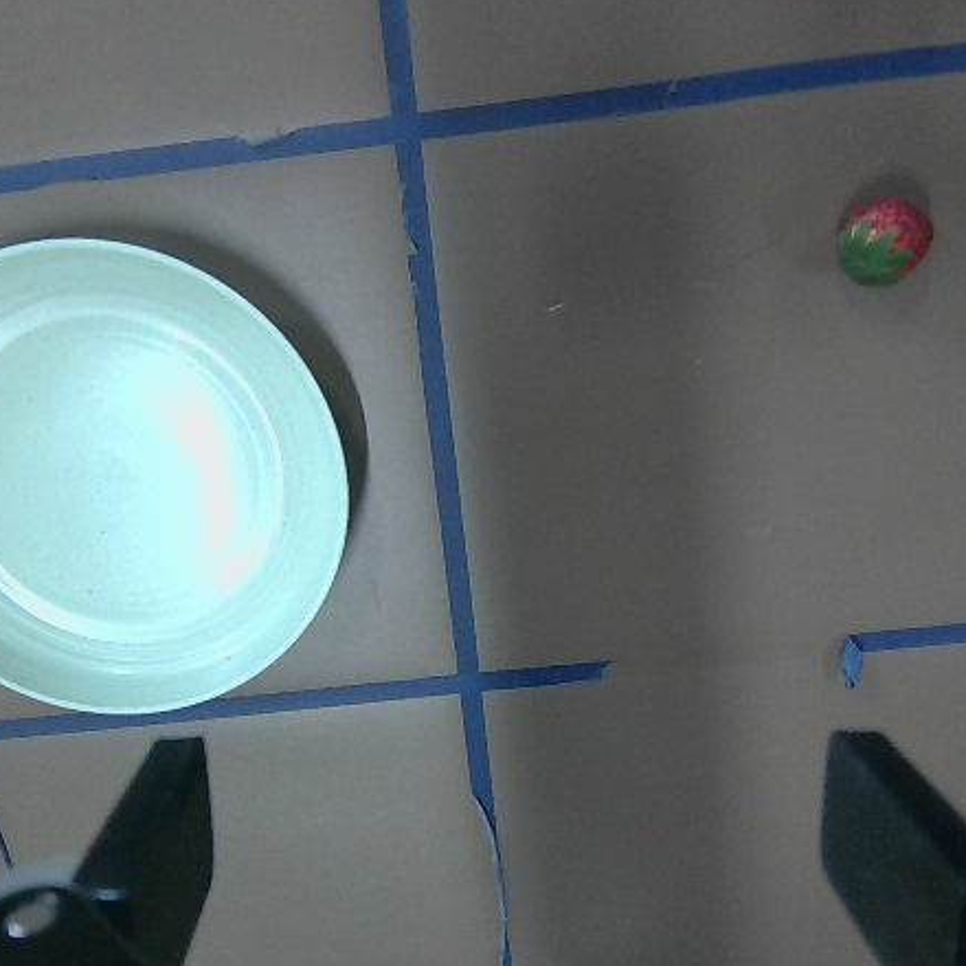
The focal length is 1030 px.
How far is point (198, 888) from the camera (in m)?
0.138
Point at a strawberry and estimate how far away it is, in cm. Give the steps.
Position in the image: (885, 238)
Edges: (885, 200), (885, 284)
Span in the image = 284 − 200 = 84 px
True span ≈ 3.0 cm
Distance = focal length × true span / span in the image = 1030 × 3.0 / 84 = 36.8 cm
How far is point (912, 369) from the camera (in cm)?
41.4
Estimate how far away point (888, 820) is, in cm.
12.4
